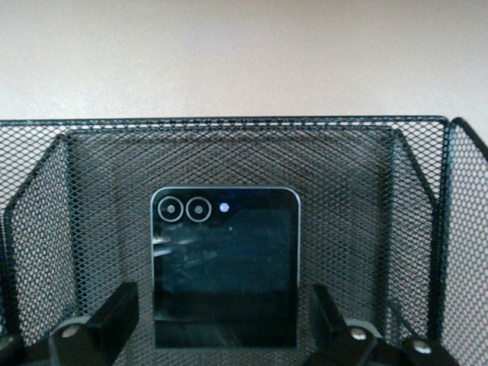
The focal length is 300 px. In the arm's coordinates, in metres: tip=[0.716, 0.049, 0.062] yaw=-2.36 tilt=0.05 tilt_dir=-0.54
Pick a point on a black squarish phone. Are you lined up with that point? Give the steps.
Black squarish phone: at (225, 266)
Going straight down, the gripper lands at: (226, 291)
Gap right in the image ≈ 0.001 m
Gap up in the image ≈ 0.021 m
Image right, in the arm's axes = (cos(yaw), sin(yaw)) = (cos(-2.36), sin(-2.36)) = (-0.710, -0.704)
Image up, in the arm's axes = (-sin(yaw), cos(yaw)) = (0.704, -0.710)
Move = gap right × image right + gap up × image up = 0.001 × (-0.710, -0.704) + 0.021 × (0.704, -0.710) = (0.014, -0.016) m
Goal = tip + move = (0.716, 0.049) + (0.014, -0.016) = (0.730, 0.033) m
Distance to move = √(0.014² + (-0.016)²) = 0.021 m
Lined up (within 0.02 m)? 0.021 ≥ 0.02, so no
